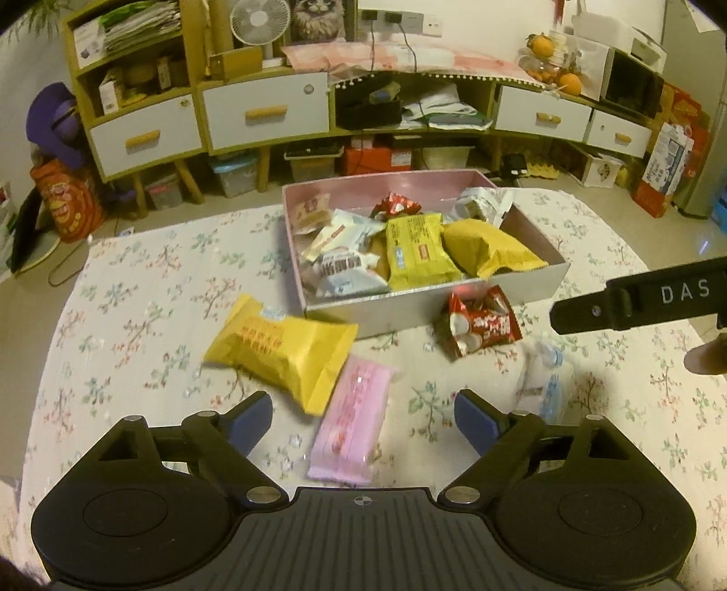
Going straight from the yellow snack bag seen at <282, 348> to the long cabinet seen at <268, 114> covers 0.909 m.
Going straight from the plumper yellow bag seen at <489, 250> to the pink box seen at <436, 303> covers 0.066 m.
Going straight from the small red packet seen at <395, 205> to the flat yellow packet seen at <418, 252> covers 0.087 m.
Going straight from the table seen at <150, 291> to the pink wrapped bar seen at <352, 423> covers 0.274 m.
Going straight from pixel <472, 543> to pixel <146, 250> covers 0.459 m.
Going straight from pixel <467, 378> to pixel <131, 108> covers 1.114 m.
